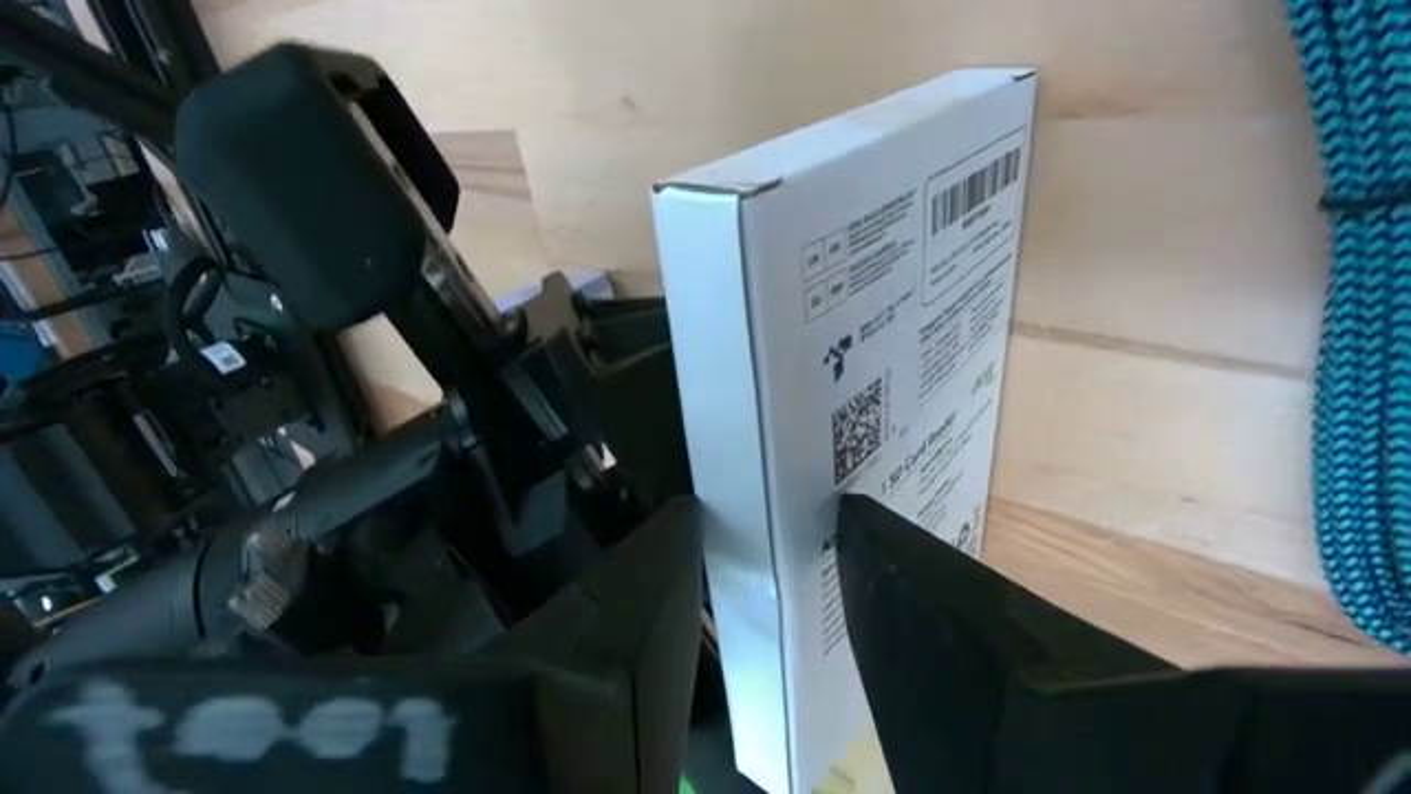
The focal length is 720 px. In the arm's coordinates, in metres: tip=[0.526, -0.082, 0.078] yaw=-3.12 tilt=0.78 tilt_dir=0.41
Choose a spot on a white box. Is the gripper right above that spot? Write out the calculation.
White box: at (871, 398)
Where the gripper would land: (936, 391)
Offset right in the image ≈ 0.003 m
Offset up in the image ≈ 0.017 m
Image right, in the arm's axes = (cos(yaw), sin(yaw)) = (cos(-3.12), sin(-3.12)) = (-1.000, -0.022)
Image up, in the arm's axes = (-sin(yaw), cos(yaw)) = (0.022, -1.000)
Move = offset right * image right + offset up * image up = 0.003 * (-1.000, -0.022) + 0.017 * (0.022, -1.000) = (-0.003, -0.017) m
Target = tip + move = (0.526, -0.082) + (-0.003, -0.017) = (0.523, -0.099) m
Length of the move = sqrt((-0.003)^2 + (-0.017)^2) = 0.017 m
Lined up (within 0.02 m)? 0.017 < 0.02, so yes
